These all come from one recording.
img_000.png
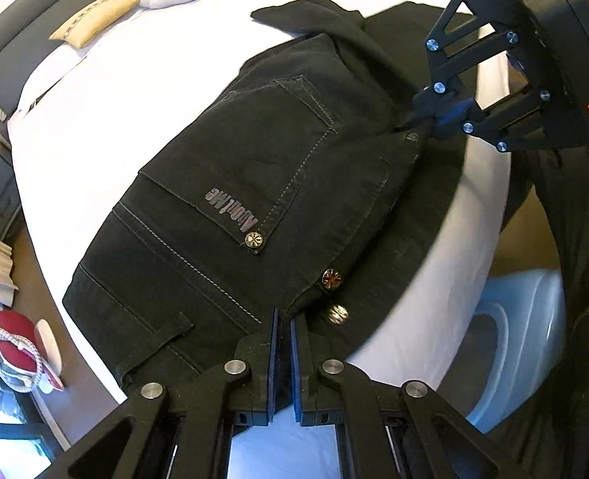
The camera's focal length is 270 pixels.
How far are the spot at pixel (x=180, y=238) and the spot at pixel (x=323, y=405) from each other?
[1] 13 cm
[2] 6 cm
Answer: 1
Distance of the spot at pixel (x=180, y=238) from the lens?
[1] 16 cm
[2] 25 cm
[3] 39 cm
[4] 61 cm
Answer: 1
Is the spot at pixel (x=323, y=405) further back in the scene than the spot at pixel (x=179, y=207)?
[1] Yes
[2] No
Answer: 2
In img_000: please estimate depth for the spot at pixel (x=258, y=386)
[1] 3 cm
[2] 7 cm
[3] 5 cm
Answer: 2
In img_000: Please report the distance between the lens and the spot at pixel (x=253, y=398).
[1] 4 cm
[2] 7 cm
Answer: 2
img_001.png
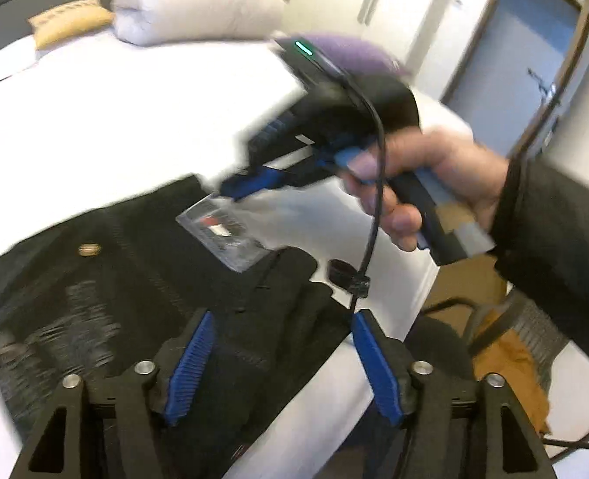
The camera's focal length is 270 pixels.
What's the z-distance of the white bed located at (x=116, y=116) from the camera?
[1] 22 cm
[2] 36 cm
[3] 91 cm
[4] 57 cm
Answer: 2
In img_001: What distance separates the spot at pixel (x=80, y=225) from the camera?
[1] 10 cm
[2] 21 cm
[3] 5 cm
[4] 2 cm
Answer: 2
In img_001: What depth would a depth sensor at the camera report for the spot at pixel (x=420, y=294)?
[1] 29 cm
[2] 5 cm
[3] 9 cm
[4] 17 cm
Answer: 1
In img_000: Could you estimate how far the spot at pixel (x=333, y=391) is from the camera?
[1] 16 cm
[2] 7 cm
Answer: 2
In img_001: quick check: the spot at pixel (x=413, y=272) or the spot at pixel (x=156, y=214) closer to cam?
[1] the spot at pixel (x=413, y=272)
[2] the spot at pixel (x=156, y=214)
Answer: 2
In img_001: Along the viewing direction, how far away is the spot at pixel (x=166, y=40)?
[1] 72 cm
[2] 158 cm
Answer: 1
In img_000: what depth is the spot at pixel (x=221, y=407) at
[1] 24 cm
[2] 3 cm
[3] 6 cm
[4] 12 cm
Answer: 3
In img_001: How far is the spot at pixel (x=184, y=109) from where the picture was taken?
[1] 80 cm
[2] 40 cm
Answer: 2
